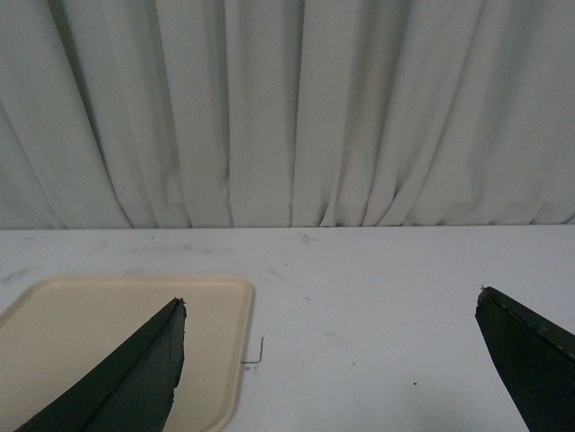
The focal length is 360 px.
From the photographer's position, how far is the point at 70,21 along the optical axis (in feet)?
1.452

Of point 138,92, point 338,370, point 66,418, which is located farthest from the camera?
point 138,92

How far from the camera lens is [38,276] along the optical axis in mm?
518

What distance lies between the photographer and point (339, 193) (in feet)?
1.884

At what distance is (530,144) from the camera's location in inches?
20.65

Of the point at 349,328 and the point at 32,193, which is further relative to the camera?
the point at 32,193

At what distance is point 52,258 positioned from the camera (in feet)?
1.822

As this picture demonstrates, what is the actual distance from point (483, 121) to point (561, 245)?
25.2 cm

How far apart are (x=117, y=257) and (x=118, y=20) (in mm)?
331

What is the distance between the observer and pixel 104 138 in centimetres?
52.2

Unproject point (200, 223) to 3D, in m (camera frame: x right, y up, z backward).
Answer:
(-0.150, -0.006, -0.616)

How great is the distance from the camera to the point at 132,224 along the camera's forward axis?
2.030 ft

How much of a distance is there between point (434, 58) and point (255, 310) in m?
0.387

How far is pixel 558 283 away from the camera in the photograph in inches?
19.63

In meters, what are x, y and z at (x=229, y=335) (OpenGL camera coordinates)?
(-0.069, -0.135, -0.418)

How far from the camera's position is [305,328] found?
43.0 cm

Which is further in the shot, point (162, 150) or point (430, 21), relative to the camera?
point (162, 150)

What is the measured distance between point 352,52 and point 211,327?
1.233 feet

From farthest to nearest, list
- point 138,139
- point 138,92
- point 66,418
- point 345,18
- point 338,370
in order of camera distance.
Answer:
point 138,139 → point 138,92 → point 345,18 → point 338,370 → point 66,418

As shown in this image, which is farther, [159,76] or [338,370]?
[159,76]

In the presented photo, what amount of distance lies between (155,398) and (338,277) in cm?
44.5

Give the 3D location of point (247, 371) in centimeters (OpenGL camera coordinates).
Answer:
(-4.3, -16.0, -37.7)

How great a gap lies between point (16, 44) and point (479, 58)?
1.915ft
